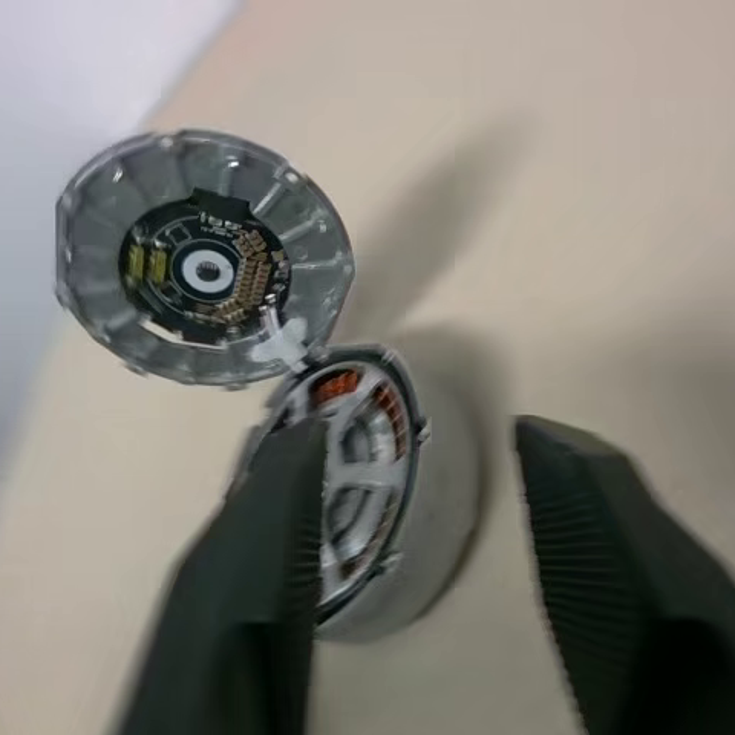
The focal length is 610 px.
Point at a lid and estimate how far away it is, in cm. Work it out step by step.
Position in the image: (205, 256)
Opposite edges: (57, 258), (351, 258)
Size in pixels = 351 − 57 = 294 px
True size ≈ 8.8 cm
Depth = focal length × true size / size in pixels = 610 × 8.8 / 294 = 18.3 cm
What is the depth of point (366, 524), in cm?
16.0
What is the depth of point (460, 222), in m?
0.211
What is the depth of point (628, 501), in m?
0.069
